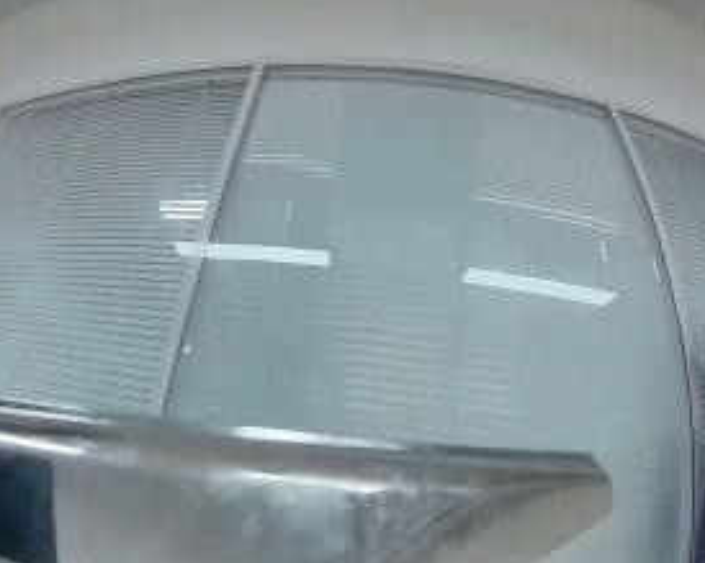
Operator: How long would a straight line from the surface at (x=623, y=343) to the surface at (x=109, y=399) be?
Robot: Just about 108.6 centimetres.
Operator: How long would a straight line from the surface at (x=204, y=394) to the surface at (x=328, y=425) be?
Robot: Just about 24.6 centimetres.
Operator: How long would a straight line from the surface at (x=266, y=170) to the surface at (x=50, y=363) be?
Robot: Just about 70.6 centimetres.
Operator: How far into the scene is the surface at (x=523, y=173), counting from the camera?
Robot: 101.5 centimetres.
